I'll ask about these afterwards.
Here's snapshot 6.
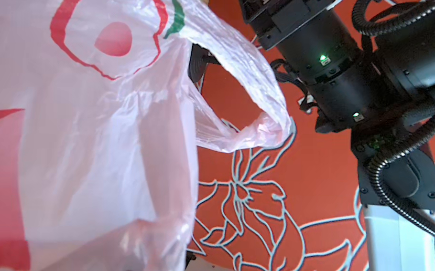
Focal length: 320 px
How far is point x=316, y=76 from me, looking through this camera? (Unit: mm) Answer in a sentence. Point x=316, y=76 has a depth from the camera of 313 mm.
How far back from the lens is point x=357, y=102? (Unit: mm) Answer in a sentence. Point x=357, y=102 has a depth from the camera of 319 mm.
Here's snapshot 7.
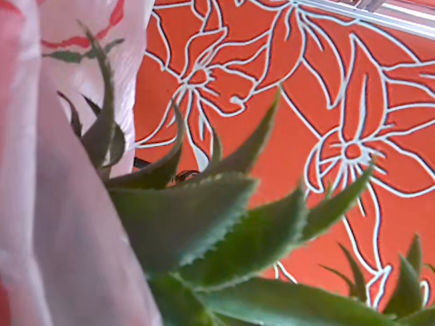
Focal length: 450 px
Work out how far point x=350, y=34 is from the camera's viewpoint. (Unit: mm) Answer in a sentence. In camera coordinates, point x=350, y=34 has a depth of 904 mm.
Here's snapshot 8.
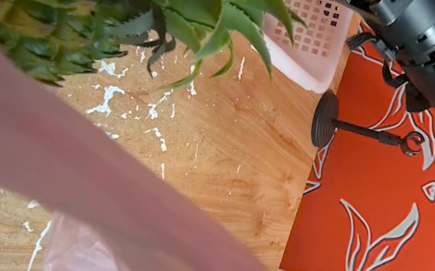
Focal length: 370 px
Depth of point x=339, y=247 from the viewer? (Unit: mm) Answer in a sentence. In this image, the depth of point x=339, y=247 is roughly 796 mm.
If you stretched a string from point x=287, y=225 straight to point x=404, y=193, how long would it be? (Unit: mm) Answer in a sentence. Taking depth into account, point x=287, y=225 and point x=404, y=193 are 267 mm apart.
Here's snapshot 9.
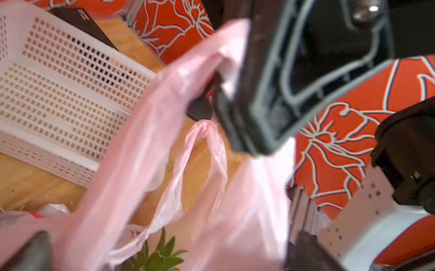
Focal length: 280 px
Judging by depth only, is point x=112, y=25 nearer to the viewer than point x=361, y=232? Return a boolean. False
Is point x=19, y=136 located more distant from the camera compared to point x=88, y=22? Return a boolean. False
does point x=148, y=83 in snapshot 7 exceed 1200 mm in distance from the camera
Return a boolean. False
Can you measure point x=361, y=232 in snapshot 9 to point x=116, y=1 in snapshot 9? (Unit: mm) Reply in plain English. Straight-line distance, point x=361, y=232 in snapshot 9 to point x=116, y=1 in snapshot 9: 813 mm.
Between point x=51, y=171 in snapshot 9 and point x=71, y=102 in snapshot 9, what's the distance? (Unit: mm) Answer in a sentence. The distance separating point x=51, y=171 in snapshot 9 and point x=71, y=102 in snapshot 9 is roughly 154 mm.
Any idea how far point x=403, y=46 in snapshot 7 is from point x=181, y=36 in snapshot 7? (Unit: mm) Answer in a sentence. The real-world distance between point x=403, y=46 in snapshot 7 and point x=181, y=36 in snapshot 7 is approximately 376 mm.
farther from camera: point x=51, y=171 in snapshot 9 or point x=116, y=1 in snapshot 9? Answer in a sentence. From the camera's viewpoint, the farther of point x=51, y=171 in snapshot 9 and point x=116, y=1 in snapshot 9 is point x=116, y=1 in snapshot 9.
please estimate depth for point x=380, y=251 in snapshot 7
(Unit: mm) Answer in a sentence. Looking through the camera, point x=380, y=251 in snapshot 7 is about 878 mm away.
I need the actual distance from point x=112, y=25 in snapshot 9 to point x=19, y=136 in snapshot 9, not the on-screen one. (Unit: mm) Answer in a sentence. Between point x=112, y=25 in snapshot 9 and point x=19, y=136 in snapshot 9, the distance is 559 mm.
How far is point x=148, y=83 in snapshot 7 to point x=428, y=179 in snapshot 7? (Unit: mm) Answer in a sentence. Measured in 3D, the distance from point x=148, y=83 in snapshot 7 to point x=428, y=179 in snapshot 7 is 500 mm.
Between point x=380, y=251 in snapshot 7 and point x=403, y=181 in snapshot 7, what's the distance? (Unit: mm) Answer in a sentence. As the crow flies, point x=380, y=251 in snapshot 7 to point x=403, y=181 in snapshot 7 is 117 mm.
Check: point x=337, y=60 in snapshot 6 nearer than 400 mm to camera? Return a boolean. True
